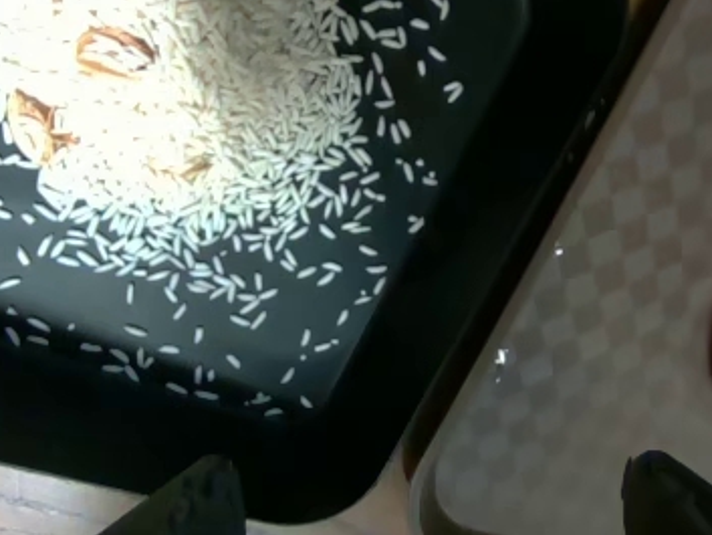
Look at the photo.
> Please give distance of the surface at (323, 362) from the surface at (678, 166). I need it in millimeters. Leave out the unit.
147
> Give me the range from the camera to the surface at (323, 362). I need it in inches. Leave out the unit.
9.0
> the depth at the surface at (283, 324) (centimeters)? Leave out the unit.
22.0
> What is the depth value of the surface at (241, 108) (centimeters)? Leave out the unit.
19.3
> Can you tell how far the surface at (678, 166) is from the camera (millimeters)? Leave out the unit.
229
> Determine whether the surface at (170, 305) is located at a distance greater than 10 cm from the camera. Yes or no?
Yes
